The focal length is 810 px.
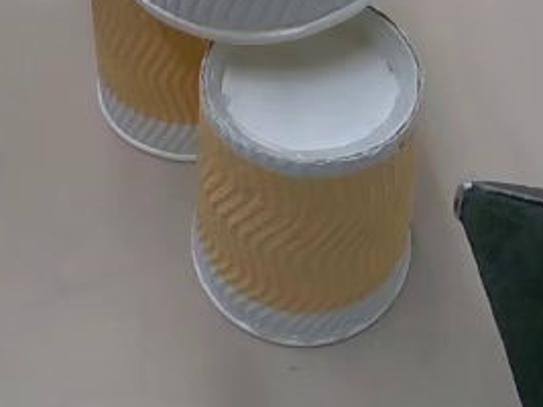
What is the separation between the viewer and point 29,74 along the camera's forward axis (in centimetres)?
28.8

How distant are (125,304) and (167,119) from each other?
5.9 cm

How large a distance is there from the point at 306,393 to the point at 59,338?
7.3 cm

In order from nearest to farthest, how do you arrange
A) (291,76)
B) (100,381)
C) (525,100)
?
(291,76) < (100,381) < (525,100)

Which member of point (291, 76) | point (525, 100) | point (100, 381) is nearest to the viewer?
point (291, 76)

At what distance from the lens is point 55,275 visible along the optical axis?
0.806 feet

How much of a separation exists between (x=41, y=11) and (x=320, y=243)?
17.0 centimetres

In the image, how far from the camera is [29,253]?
25.0 centimetres

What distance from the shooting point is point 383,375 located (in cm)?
23.2

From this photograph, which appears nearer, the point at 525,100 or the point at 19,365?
the point at 19,365

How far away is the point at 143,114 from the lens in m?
0.256

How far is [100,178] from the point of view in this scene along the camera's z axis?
0.265 meters

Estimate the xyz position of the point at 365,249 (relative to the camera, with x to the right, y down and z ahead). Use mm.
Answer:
(22, 11, 205)

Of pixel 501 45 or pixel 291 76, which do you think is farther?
pixel 501 45

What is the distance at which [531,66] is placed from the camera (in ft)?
0.955

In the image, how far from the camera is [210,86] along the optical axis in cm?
18.3

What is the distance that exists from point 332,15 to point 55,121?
136 mm

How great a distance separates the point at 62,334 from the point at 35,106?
8.9cm

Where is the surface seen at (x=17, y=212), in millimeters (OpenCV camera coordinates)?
(-84, 3, 258)

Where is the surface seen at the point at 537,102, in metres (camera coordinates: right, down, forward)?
(0.088, -0.034, 0.283)

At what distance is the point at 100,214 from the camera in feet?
0.846

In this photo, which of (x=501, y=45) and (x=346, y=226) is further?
(x=501, y=45)

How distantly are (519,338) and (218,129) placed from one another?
3.88 inches
